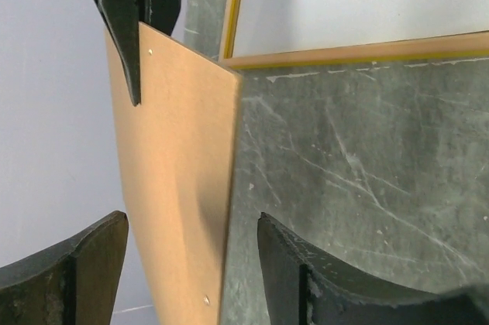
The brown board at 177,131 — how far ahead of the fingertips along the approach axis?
5.2 centimetres from the fingertips.
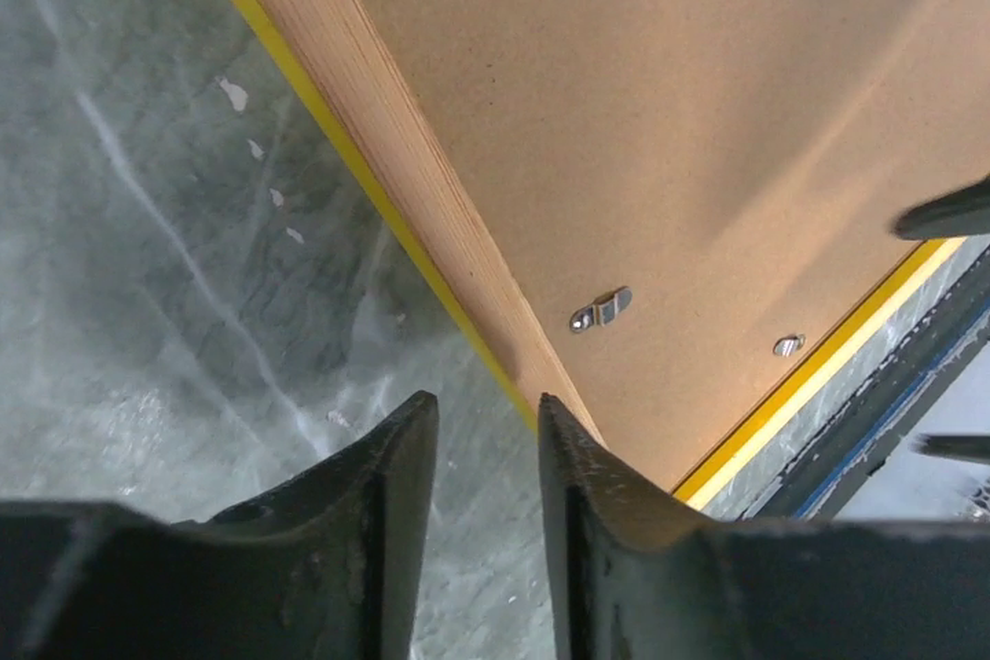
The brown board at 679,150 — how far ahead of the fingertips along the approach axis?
6.7 centimetres from the fingertips.
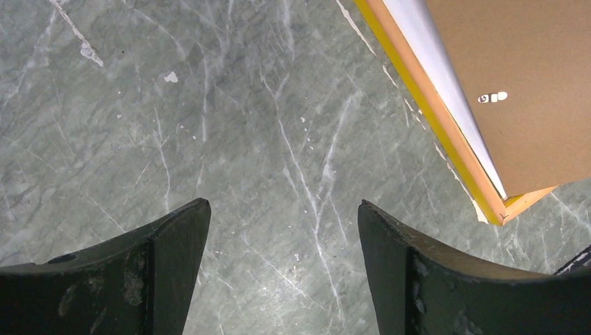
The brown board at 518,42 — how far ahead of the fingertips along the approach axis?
17.7 centimetres from the fingertips.
